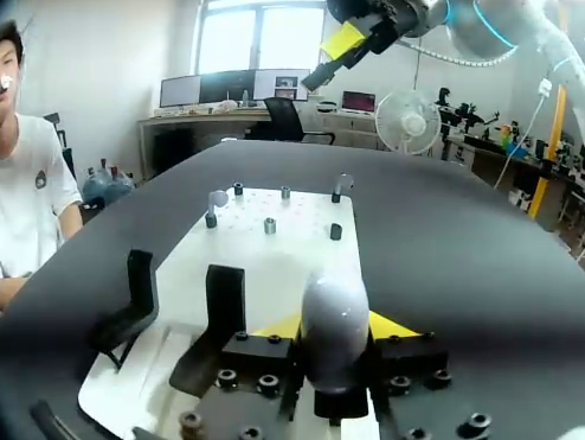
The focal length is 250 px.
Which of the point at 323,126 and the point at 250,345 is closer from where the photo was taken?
the point at 250,345

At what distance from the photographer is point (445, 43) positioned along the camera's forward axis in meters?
1.871

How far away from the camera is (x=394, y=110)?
1037 mm

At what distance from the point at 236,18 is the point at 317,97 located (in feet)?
5.105

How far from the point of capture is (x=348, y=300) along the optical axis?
0.077 meters

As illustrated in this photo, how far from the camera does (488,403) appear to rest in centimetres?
7.6

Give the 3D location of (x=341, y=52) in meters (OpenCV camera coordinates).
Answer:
(0.040, -0.159, 0.196)

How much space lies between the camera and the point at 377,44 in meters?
0.254

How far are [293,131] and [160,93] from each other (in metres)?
1.895

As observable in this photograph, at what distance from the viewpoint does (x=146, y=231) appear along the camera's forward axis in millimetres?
239

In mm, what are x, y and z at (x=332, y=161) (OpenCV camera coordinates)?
(78, -116, 485)

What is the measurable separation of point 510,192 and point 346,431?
1.846 metres

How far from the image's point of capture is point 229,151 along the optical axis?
1.824 ft

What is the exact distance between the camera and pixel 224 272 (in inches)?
4.82

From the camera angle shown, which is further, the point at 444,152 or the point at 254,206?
the point at 444,152

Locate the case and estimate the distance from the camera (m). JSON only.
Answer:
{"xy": [334, 305], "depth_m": 0.076}

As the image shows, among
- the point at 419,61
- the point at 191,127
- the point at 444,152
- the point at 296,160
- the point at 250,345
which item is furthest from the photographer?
the point at 191,127

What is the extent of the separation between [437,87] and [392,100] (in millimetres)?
1799
